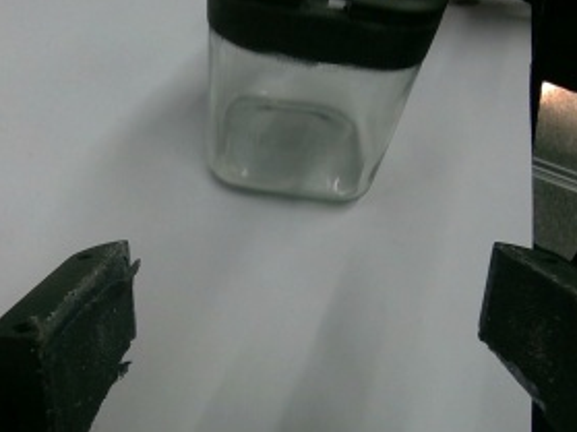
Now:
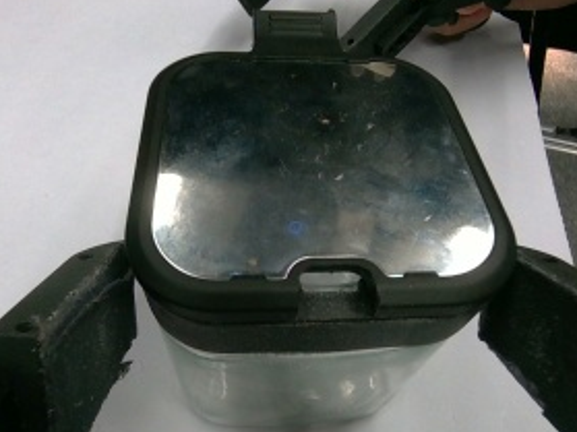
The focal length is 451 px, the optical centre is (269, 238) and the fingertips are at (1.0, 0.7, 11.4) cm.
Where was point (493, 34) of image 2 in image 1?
[506, 8]
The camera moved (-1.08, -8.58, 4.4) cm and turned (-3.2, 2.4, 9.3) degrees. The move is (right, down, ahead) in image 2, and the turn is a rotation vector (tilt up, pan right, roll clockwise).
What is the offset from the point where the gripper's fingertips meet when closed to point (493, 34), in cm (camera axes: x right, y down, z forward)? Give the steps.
Match in image 1: (506, 8)
Lens distortion: small
Without the rotation = (506, 8) rotated by (3.2, -2.4, -9.3) degrees = (447, -54)
Disparity in y = -54 - 34 = -88 px
Pixels from centre = -54 - 238 = -292 px
Depth = (focal length * move down - pixels from centre * move ahead) / disparity = (451 * (-8.58) - (-292) * 4.4) / (-88) = (-3869.58 - (-1284.8)) / (-88) = -2584.78 / (-88) = 29.4 cm
Right of the camera ≈ 14.8 cm
Down from the camera ≈ -13.5 cm
From the fingertips = (right, down, depth) - fingertips = (14.8, -13.5, 29.4) - (1.0, 0.7, 11.4) = (13.8, -14.2, 18.0) cm
Would closing now pinch that exact spot? no
